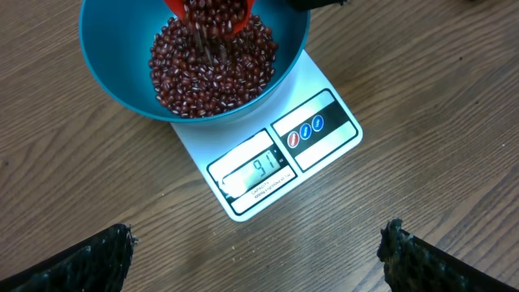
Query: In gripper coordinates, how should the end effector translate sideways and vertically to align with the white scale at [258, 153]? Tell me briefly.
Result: The gripper should go 0.1 in left and 1.7 in down.
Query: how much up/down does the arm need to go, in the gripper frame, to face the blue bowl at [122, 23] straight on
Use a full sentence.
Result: Viewed through the wrist-mounted camera, the blue bowl is displaced vertically from the gripper's boresight by 2.7 in up.
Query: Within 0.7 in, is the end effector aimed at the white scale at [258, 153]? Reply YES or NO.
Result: NO.
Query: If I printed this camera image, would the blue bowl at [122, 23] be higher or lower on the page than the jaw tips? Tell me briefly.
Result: In the camera image, the blue bowl at [122, 23] appears higher than the jaw tips.
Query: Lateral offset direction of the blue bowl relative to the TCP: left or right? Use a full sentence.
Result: With the gripper as reference, the blue bowl sits to the left.
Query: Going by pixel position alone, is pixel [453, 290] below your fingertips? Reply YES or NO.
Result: YES.
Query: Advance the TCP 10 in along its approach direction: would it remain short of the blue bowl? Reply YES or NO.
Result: NO.
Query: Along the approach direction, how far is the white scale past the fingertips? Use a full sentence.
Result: For the fingertips to be even with the white scale, the arm must advance 5.9 in.
